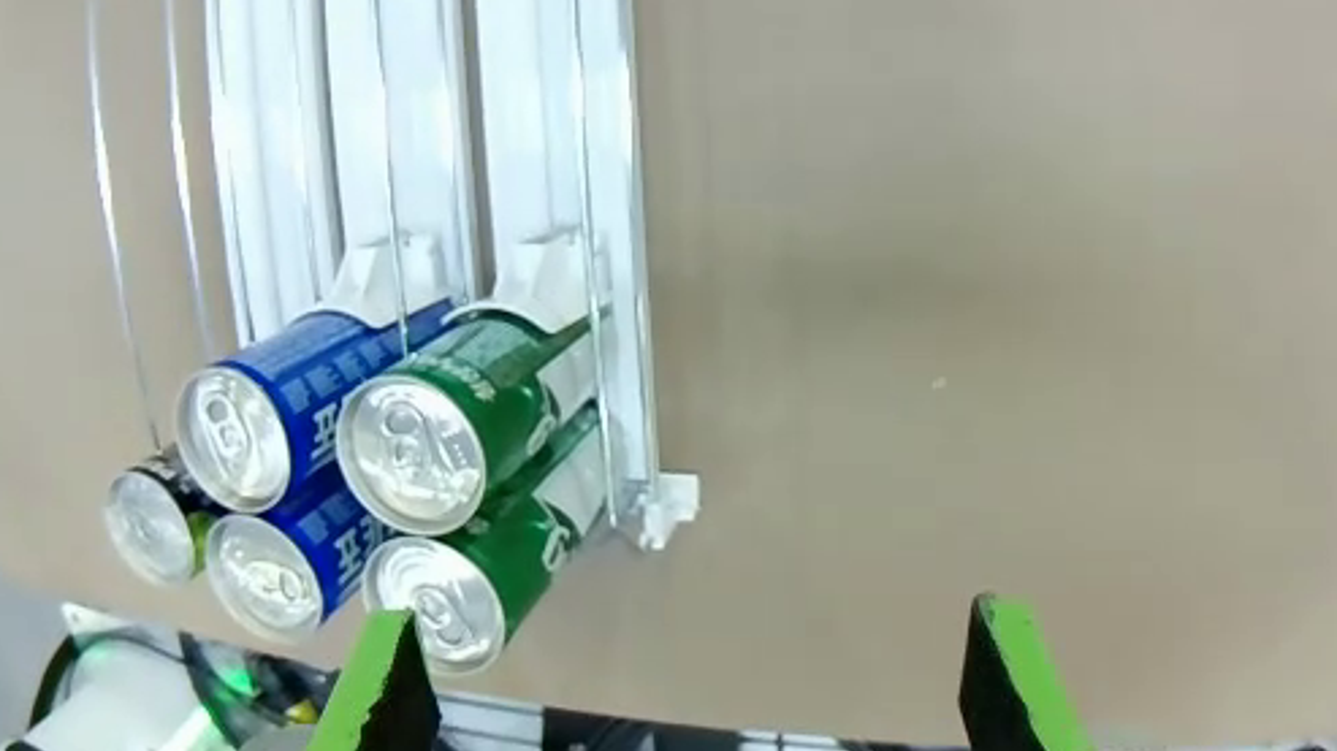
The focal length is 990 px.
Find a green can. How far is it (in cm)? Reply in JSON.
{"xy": [451, 424], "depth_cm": 28.0}
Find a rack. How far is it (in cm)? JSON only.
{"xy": [413, 47], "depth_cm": 39.5}
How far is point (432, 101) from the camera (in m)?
0.40
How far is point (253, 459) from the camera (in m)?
0.30
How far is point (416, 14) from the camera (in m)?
0.39
